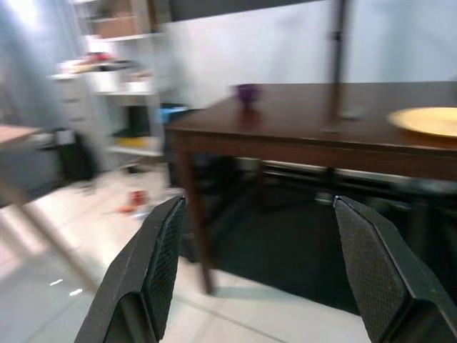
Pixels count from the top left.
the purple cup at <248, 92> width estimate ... 7 cm
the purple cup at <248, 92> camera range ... 91 cm
